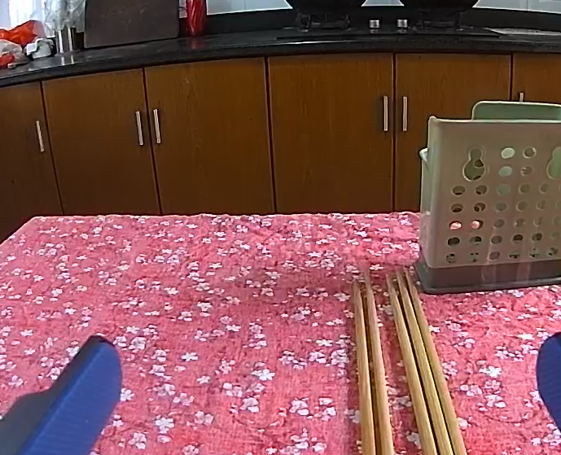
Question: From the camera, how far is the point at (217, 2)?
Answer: approx. 190.4 cm

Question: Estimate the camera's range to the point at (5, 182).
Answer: approx. 165.3 cm

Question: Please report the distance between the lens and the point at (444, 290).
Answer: approx. 39.2 cm

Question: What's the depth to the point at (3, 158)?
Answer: approx. 161.5 cm

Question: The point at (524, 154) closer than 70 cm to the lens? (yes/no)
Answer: yes

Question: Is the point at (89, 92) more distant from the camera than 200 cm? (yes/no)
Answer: no

